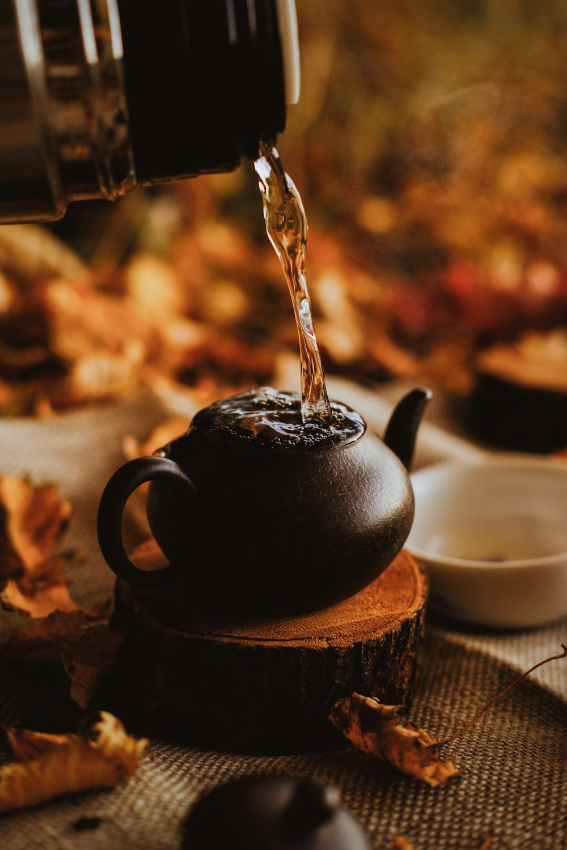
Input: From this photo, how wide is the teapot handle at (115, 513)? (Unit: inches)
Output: It measures about 1.4 inches.
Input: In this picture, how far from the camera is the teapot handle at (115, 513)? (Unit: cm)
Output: That's 44.3 centimetres.
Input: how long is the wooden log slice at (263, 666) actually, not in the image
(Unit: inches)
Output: Around 4.8 inches, longest side.
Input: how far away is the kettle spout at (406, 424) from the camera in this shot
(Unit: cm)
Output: Around 50.7 centimetres.
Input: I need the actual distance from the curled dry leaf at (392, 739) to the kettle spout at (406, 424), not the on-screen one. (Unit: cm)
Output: 12.8 centimetres
